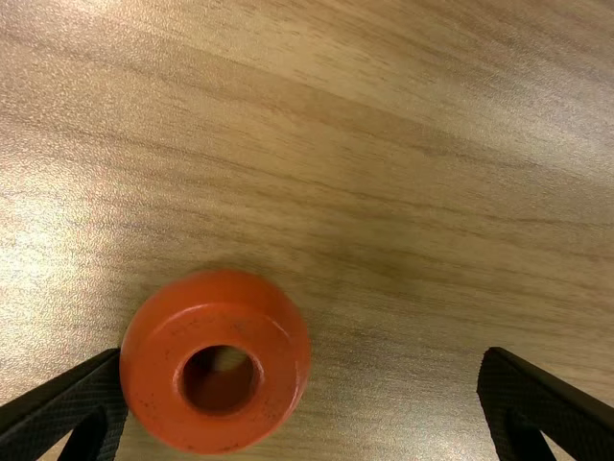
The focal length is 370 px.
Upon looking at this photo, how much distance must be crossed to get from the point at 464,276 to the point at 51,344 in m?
0.110

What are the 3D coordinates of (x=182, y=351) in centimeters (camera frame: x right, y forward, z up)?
(-2.4, 7.6, -2.4)

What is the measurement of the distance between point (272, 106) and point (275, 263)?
3.9 cm

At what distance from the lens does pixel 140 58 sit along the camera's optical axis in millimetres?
81

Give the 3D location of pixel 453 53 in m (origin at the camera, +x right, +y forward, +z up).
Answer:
(0.039, 0.093, 0.045)

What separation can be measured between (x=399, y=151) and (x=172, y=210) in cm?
5.9

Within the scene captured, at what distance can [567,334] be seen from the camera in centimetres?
11.9

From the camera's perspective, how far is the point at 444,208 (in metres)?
0.102

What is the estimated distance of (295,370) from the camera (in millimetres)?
82

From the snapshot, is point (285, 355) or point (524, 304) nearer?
point (285, 355)

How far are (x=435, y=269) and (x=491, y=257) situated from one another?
0.018 meters

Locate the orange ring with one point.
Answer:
[216, 318]

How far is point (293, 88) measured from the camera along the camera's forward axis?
0.088m

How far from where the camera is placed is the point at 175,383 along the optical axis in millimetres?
78

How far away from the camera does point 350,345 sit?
105 mm

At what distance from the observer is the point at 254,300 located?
79 millimetres
